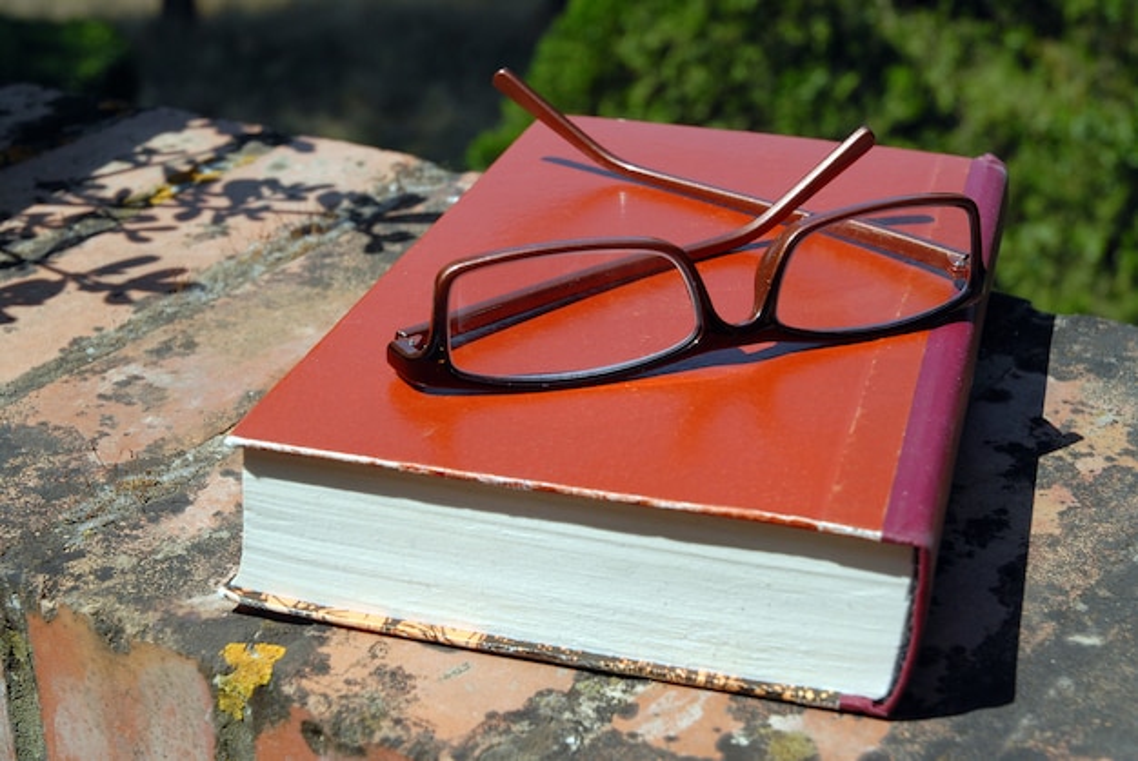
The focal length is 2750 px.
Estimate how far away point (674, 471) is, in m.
0.537
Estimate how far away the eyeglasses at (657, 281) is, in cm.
58.6
